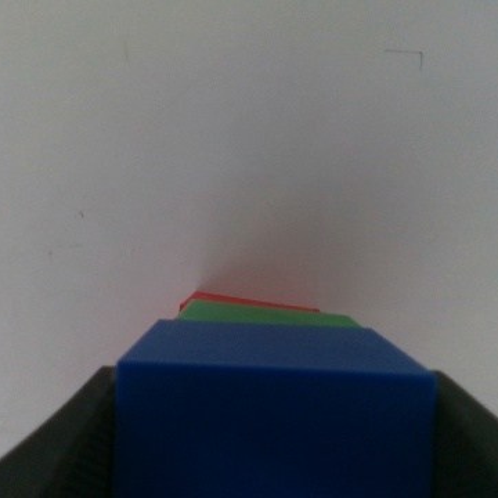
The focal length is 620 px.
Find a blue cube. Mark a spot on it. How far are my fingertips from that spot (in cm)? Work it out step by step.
Where the fingertips would meet: at (260, 420), depth ≈ 11.9 cm
Blue cube: at (273, 410), depth ≈ 9.8 cm
Forward = object depth - fingertip depth = 9.8 - 11.9 = -2.1 cm
Right of the fingertips ≈ 0.1 cm
Down from the fingertips ≈ -0.7 cm
Straight-line distance = sqrt(forward^2 + right^2 + down^2) = sqrt((-2.1)^2 + 0.1^2 + (-0.7)^2) = 2.2 cm
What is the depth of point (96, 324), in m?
0.241
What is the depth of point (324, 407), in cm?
9.8
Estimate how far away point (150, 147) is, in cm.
24.3
